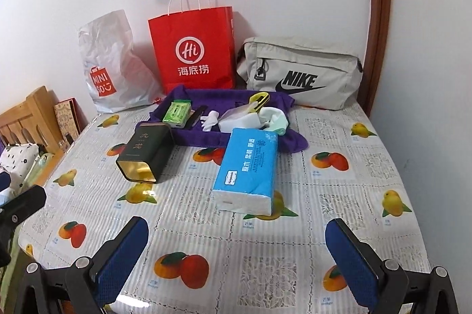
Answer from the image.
Toward the red paper bag at (196, 54), the dark green tin at (147, 152) must move in the image in this vertical direction: up.
Relative to the blue tissue pack, the red paper bag at (196, 54) in camera depth is farther.
The side of the image the white MINISO bag at (111, 67) must move toward to reach the blue tissue pack is the right.
